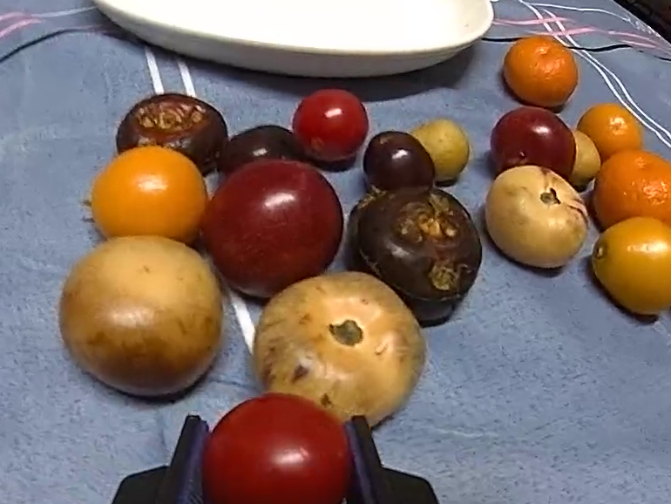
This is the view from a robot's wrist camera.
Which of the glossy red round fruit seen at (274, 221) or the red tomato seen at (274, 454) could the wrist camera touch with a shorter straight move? The red tomato.
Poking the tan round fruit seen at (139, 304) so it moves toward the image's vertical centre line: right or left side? Left.
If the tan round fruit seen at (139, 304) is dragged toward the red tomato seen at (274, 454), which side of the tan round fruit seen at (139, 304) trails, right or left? Left.
